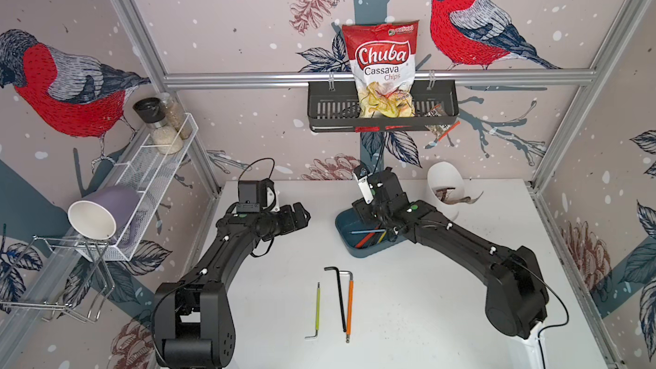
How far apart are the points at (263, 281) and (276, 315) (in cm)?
12.3
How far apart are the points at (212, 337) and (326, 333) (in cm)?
45.7
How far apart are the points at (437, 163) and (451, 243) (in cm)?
49.1
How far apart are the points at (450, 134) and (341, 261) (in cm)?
56.3
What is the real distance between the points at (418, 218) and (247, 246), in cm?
33.5
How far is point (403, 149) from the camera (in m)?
1.194
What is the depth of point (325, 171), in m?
1.246
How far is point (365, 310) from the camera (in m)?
0.928
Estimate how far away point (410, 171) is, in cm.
125.4
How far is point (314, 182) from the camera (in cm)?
127.8
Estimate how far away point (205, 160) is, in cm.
117.2
